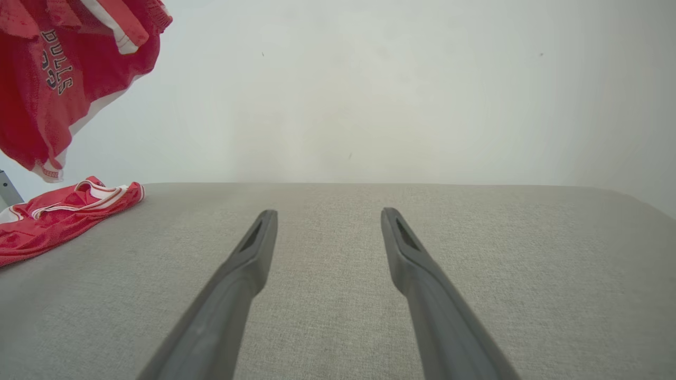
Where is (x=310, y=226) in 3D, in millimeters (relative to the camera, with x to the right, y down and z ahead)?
(-39, 22, 353)

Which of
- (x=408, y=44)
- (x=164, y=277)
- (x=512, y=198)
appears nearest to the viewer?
(x=164, y=277)

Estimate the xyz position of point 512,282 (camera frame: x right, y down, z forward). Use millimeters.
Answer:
(166, 70, 243)

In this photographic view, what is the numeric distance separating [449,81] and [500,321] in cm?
50.6

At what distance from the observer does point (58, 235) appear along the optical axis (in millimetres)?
371

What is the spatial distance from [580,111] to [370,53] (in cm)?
45.6

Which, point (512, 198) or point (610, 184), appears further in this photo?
point (610, 184)

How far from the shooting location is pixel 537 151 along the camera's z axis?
56.8cm

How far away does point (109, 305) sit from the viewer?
0.26 m

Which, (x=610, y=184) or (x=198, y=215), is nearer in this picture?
(x=198, y=215)

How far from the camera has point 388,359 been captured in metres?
0.20

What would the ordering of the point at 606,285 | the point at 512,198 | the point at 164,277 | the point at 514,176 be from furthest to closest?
the point at 514,176 > the point at 512,198 > the point at 164,277 > the point at 606,285

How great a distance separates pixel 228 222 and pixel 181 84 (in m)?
0.52

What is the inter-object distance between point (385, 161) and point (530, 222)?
374mm

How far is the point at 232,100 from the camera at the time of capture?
2.162ft

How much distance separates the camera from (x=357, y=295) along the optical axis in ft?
0.81

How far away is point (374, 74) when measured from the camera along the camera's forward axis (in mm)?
566

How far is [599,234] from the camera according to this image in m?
0.30

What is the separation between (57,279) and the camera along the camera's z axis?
0.31 m

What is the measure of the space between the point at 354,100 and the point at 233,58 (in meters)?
0.31

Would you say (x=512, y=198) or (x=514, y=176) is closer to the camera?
(x=512, y=198)

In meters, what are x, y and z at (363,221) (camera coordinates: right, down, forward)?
(0.033, 0.016, 0.352)

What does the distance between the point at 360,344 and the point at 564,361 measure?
0.15 metres
